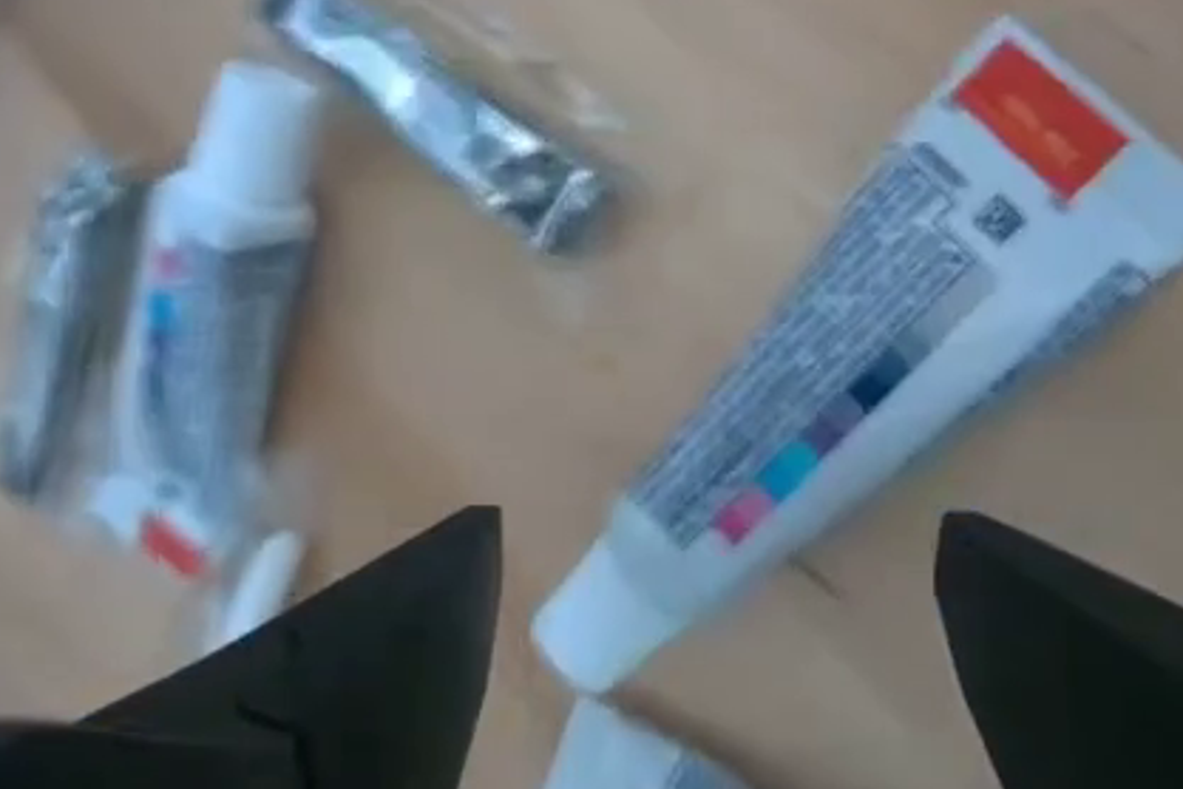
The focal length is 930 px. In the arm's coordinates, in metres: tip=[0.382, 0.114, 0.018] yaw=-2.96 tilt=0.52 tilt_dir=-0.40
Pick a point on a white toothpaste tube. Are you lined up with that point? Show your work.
White toothpaste tube: at (1028, 211)
Going straight down, the gripper lands at: (763, 527)
Error right in the picture ~ 0.029 m
Error up in the picture ~ 0.039 m
Picture right, in the arm's axes = (cos(yaw), sin(yaw)) = (cos(-2.96), sin(-2.96)) = (-0.984, -0.181)
Picture up, in the arm's axes = (-sin(yaw), cos(yaw)) = (0.181, -0.984)
Move = error right * picture right + error up * picture up = 0.029 * (-0.984, -0.181) + 0.039 * (0.181, -0.984) = (-0.021, -0.044) m
New position = tip + move = (0.382, 0.114) + (-0.021, -0.044) = (0.361, 0.070) m
Length of the move = sqrt((-0.021)**2 + (-0.044)**2) = 0.049 m
Lined up (within 0.02 m)? 0.049 >= 0.02, so no
